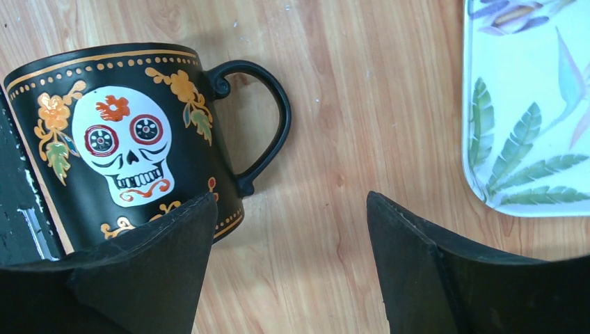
**In standard pixel coordinates, does the handle have a smaller x-coordinate than the mug?**
no

**Which direction in the camera image, left or right, would you advise sending the gripper so it ends up farther from the mug?**
right

